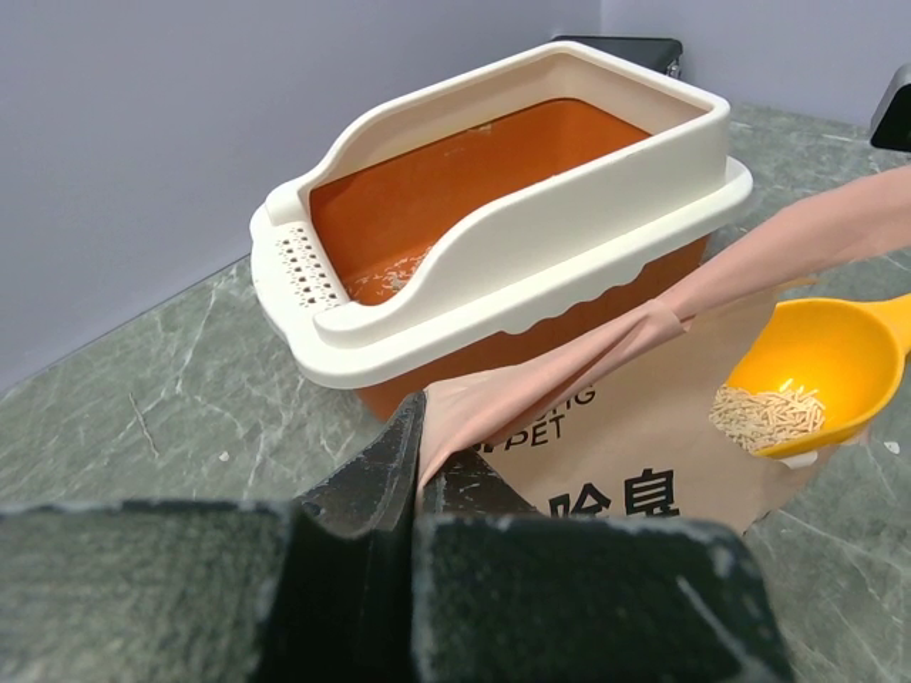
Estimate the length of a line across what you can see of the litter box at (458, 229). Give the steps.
Real size ≈ 36.7 cm
Opposite edges: (265, 310), (728, 118)
Size in the image = √((728 − 265)² + (310 − 118)²) = 501 px
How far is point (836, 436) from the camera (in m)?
0.201
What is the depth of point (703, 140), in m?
0.394
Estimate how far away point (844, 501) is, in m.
0.353
